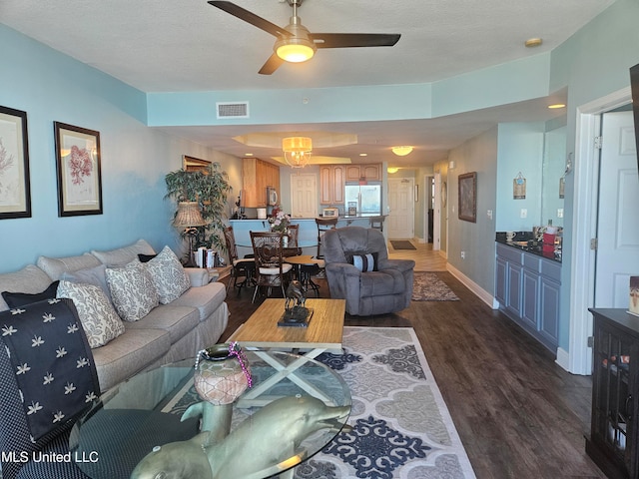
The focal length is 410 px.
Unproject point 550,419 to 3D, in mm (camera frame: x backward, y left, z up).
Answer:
(-2500, -1418, -1106)

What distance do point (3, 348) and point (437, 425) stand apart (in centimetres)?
219

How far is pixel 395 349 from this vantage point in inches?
143

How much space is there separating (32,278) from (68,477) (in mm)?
1684

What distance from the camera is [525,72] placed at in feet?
12.0

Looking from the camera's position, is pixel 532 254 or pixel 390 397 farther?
pixel 532 254

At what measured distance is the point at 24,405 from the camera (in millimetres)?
1496

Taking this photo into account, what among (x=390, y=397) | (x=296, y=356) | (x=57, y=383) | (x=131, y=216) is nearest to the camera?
(x=57, y=383)

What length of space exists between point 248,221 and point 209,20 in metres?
4.63

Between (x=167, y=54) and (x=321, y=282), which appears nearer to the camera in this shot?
(x=167, y=54)

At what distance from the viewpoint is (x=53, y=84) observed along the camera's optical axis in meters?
3.22

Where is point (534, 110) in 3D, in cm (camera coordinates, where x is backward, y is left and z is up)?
(-413, -218, 131)

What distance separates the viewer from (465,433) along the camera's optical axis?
2.35 m

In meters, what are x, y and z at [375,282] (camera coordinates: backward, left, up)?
(-4.53, -0.63, -0.48)

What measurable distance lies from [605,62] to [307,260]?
3.73 metres

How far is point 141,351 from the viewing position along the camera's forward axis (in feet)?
8.32

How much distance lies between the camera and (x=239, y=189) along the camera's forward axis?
8086 millimetres

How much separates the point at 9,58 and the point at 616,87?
405 cm

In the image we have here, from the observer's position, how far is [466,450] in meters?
2.19

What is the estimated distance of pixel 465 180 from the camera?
6.30 metres

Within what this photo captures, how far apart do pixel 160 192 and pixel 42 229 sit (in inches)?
75.3

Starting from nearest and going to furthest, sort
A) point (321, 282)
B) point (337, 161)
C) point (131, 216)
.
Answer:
point (131, 216)
point (321, 282)
point (337, 161)
